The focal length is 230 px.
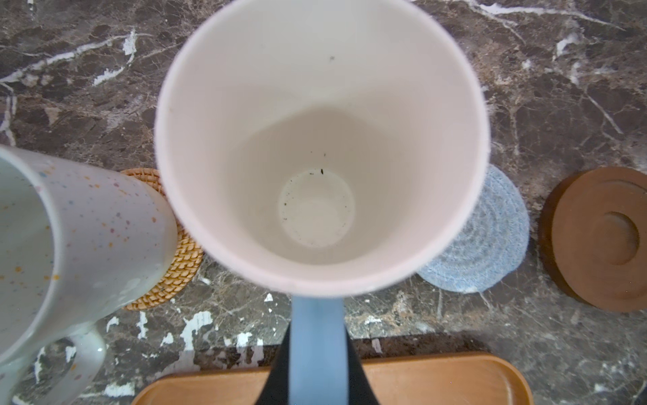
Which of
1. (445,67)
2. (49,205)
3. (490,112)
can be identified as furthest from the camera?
(490,112)

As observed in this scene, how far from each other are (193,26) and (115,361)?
265 mm

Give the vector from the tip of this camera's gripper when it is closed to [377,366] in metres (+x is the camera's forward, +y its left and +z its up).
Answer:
(0.079, -0.047, -0.068)

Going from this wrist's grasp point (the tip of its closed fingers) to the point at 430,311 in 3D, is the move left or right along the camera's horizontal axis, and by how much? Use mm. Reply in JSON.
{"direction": "right", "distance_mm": 95}

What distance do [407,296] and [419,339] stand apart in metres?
0.03

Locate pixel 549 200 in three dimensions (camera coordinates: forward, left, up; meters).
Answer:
(0.189, -0.196, 0.001)

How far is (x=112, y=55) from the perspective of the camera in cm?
19.2

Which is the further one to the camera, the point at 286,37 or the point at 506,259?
the point at 506,259

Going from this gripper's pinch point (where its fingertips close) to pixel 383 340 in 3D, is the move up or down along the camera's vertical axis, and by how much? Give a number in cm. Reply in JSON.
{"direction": "down", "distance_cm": 5.5}

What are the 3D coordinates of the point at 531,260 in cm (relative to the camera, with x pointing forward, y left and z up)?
(19.0, -18.2, -4.6)

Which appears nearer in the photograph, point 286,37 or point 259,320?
point 286,37

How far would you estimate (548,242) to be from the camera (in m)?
0.18

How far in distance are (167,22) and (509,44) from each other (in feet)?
0.98

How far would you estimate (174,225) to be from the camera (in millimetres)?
172

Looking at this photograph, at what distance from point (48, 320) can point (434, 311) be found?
9.07 inches

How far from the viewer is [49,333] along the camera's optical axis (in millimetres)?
98

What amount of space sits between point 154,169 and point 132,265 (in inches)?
3.37

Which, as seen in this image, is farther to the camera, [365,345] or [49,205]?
[365,345]

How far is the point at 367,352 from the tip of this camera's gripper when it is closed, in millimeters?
116

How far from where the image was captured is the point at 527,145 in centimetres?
19.5

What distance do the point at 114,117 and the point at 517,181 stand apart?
1.127 ft

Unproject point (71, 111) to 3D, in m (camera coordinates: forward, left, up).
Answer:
(0.189, 0.204, 0.071)

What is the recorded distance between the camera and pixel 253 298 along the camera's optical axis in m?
0.18

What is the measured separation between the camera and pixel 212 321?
0.597 feet

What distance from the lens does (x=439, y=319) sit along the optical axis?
0.19m

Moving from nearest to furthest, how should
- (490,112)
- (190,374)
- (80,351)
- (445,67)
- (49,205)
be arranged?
(445,67)
(49,205)
(80,351)
(190,374)
(490,112)

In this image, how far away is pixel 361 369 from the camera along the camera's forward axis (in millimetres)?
67
